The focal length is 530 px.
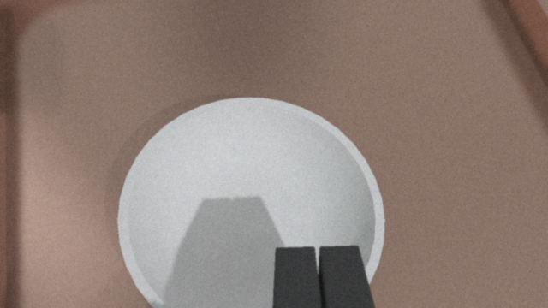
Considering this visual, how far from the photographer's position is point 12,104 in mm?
199

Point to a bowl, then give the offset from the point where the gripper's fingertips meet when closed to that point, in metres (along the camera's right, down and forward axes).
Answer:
(241, 202), offset (-0.022, -0.015, 0.048)

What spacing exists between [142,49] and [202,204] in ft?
0.245

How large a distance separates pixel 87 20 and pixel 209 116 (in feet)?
0.262

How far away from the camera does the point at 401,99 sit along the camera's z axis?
217 mm

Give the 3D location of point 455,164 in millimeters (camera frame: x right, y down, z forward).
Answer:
(71, 4, 205)

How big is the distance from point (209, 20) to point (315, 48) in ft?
0.155

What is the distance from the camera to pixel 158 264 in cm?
16.5

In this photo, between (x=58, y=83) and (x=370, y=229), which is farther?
(x=58, y=83)

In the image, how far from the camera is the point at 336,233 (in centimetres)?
17.9

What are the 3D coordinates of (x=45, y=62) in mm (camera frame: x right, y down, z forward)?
(-91, -36, 209)

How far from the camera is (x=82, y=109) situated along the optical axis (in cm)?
20.1

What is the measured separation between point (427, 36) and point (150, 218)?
145mm

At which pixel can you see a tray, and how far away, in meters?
[342, 62], 0.223 meters

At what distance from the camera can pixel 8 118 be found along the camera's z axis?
19.6 centimetres

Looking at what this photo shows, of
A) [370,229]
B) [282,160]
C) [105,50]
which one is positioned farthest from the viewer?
[105,50]

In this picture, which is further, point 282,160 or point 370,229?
point 282,160

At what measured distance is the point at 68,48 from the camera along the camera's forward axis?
21.3 centimetres

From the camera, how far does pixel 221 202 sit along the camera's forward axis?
0.184 meters
